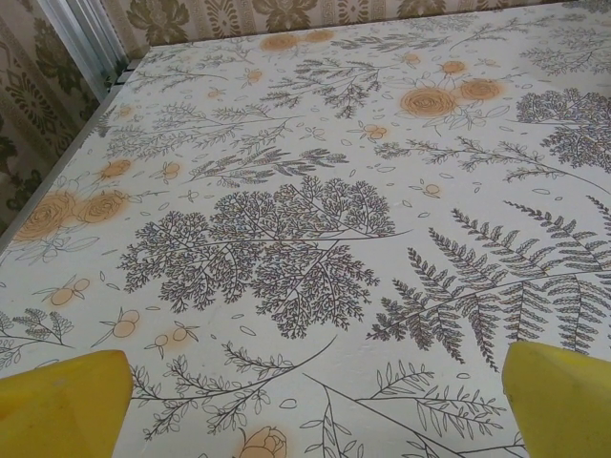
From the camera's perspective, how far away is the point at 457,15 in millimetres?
368

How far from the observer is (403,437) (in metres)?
0.14

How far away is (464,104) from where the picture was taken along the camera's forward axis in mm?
270

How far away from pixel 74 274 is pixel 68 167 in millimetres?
113

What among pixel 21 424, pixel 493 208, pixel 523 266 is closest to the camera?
pixel 21 424

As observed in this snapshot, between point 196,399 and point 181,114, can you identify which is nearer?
point 196,399

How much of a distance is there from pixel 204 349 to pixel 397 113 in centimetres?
20.7

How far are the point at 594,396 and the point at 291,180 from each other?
0.19 metres

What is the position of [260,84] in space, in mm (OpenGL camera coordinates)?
(-43, 128, -326)

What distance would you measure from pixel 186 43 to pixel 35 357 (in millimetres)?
352

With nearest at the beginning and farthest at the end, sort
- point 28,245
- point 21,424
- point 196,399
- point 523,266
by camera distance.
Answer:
point 21,424 < point 196,399 < point 523,266 < point 28,245

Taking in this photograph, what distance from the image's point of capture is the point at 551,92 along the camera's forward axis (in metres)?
0.27

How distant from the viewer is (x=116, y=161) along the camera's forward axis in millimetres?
279

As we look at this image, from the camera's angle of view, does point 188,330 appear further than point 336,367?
Yes

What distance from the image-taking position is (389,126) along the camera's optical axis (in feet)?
0.86

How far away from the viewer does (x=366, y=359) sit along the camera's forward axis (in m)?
0.16

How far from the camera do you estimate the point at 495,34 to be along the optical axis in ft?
1.09

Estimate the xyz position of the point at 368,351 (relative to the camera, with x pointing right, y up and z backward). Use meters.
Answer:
(0.026, -0.053, -0.162)

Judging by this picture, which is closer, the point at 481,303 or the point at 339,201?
the point at 481,303

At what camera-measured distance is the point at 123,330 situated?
184mm

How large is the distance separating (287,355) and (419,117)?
191mm

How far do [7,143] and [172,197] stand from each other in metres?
0.20

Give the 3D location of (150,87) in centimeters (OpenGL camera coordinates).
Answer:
(-15.0, 13.5, -35.0)
